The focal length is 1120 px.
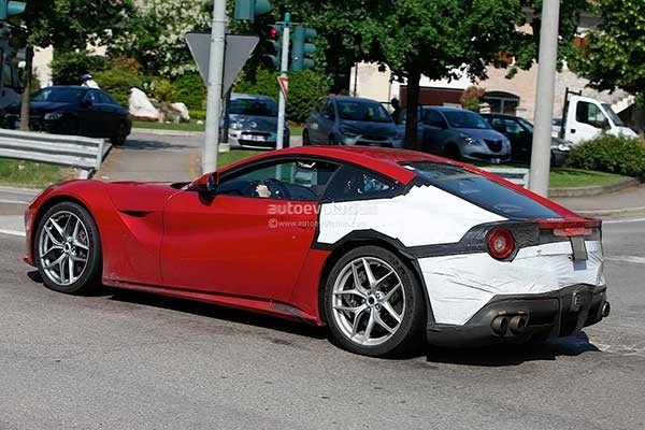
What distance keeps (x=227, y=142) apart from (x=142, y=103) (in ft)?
52.0

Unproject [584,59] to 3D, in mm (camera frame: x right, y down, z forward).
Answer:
(7521, -4463, 32250)

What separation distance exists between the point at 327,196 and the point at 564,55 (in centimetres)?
2013

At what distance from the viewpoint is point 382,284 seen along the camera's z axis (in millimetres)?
7426

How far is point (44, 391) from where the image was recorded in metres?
6.17

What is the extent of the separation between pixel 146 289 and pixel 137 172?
15072 millimetres

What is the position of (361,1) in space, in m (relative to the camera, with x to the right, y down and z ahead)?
(0.88, -4.81, 25.30)

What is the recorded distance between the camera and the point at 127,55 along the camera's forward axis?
1989 inches

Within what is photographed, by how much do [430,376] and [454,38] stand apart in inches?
750

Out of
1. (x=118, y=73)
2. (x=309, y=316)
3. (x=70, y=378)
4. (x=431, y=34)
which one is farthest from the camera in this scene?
(x=118, y=73)

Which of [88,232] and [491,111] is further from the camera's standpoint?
[491,111]

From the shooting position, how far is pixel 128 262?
28.2ft

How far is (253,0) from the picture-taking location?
14.2 meters

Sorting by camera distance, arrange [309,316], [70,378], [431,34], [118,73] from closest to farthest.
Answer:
[70,378] < [309,316] < [431,34] < [118,73]

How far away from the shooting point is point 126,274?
862 cm

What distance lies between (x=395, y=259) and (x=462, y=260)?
48cm

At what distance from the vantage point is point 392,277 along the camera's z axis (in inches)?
291

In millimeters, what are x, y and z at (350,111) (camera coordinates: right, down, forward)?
(744, -2709, 29312)

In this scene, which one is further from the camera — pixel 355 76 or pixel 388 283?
pixel 355 76

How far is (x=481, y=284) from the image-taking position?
23.1ft

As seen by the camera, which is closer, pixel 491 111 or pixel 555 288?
pixel 555 288

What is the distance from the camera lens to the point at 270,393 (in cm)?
638

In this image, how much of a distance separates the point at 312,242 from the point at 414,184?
81 centimetres
